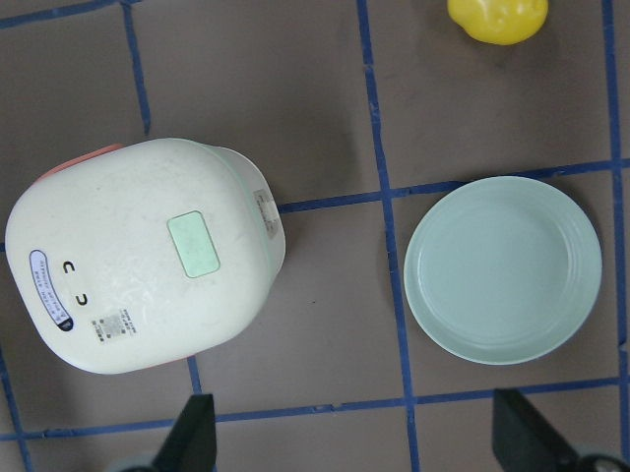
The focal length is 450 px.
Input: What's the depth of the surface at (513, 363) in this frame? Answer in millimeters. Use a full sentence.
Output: The surface at (513, 363) sits 492 mm from the camera.
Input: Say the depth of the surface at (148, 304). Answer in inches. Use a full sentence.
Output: The surface at (148, 304) lies at roughly 13.0 in from the camera.
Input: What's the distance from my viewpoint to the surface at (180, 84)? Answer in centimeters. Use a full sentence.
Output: In camera coordinates, the surface at (180, 84) has a depth of 48.6 cm.
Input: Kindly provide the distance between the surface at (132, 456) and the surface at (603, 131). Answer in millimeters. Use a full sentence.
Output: From the surface at (132, 456) to the surface at (603, 131) it is 660 mm.
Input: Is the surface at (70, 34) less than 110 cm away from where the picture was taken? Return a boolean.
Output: True
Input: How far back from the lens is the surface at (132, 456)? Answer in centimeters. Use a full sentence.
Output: The range from the camera to the surface at (132, 456) is 56.5 cm.
